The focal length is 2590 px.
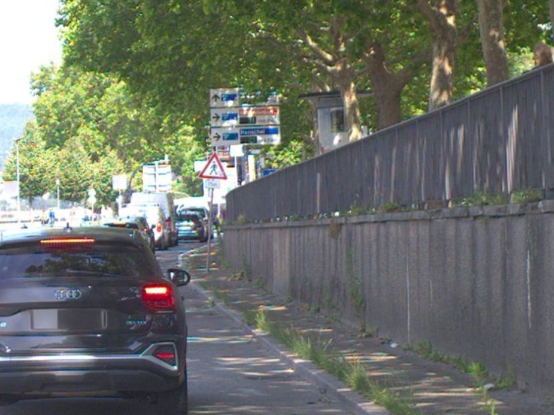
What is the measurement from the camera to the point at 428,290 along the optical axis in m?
27.6

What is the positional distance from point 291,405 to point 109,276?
355cm

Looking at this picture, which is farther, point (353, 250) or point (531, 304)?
point (353, 250)

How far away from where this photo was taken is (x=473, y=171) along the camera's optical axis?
25046 mm

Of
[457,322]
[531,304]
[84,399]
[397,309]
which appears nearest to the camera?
[84,399]

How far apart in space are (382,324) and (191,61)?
1599 inches

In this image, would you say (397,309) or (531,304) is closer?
(531,304)

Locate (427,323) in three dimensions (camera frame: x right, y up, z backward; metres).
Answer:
(1.60, -1.23, -27.63)

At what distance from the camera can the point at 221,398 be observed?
23.0m

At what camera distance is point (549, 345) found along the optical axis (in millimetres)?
19527

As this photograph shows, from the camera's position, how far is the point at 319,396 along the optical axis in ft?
76.4

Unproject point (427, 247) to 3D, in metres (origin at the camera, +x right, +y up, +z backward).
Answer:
(1.60, -0.43, -27.68)

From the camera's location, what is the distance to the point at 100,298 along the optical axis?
61.1 feet

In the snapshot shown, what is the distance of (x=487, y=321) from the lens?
74.8 feet

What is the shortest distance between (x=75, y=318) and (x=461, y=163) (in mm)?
8186

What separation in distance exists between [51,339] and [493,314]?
529 centimetres

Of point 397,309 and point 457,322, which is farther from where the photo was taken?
point 397,309

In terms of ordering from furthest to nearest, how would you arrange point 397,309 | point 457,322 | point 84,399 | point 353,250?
point 353,250 > point 397,309 > point 457,322 > point 84,399

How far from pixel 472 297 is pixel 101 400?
6091 mm

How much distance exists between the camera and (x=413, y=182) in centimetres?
3039

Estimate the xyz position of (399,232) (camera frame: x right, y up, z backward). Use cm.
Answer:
(145, -29, -3069)

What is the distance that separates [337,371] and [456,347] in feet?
3.88

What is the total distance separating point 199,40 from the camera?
71.5 meters
